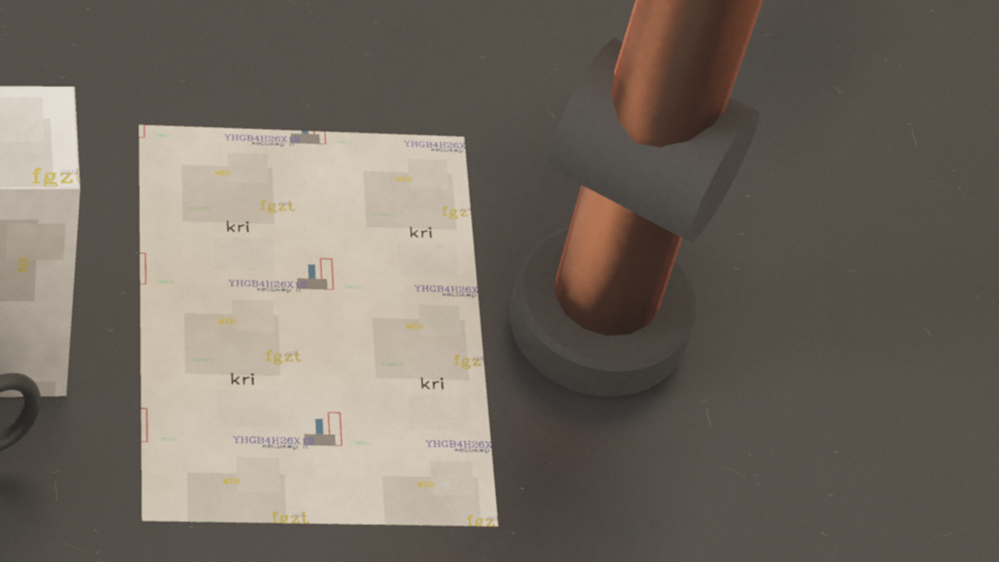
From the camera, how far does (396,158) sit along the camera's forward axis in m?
1.977

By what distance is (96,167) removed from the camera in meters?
1.936

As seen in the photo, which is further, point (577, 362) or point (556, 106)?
point (556, 106)

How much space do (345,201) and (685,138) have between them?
30.2cm

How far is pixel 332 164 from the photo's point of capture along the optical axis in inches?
77.41

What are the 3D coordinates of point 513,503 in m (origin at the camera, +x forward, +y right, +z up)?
(1.833, 0.008, -0.133)

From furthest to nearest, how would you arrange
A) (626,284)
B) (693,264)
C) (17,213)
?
(693,264) > (626,284) > (17,213)

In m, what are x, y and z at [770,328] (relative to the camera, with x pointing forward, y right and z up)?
(1.941, 0.171, -0.030)

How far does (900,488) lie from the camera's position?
1882mm

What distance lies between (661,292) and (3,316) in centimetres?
39.9

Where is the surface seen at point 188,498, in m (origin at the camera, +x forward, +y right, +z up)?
(1.801, -0.183, -0.127)

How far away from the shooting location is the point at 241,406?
6.054 feet

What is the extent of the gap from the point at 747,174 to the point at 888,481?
245 millimetres

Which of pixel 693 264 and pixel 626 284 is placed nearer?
pixel 626 284

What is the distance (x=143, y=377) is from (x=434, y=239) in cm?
21.5

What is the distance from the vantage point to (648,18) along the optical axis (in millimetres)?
1676

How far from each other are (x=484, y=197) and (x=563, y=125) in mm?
231

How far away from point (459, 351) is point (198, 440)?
0.176 metres

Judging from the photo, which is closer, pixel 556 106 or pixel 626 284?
pixel 626 284

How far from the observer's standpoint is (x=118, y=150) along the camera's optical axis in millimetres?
1947

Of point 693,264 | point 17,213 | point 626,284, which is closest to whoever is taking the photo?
point 17,213

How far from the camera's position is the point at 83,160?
193.9 cm

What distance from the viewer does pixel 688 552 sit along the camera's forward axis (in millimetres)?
1831
